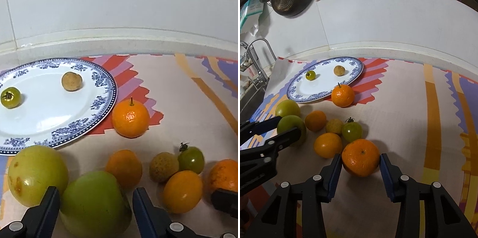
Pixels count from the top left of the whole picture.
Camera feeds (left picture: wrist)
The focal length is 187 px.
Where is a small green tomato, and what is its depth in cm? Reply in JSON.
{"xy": [10, 97], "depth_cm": 22.2}
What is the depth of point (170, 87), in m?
0.264
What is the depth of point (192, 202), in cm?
12.5
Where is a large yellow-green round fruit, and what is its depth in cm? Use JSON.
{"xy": [36, 175], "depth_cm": 12.0}
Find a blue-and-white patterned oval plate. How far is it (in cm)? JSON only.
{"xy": [98, 104], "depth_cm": 22.1}
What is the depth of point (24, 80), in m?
0.283
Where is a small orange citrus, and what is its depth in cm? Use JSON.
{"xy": [124, 169], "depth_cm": 14.5}
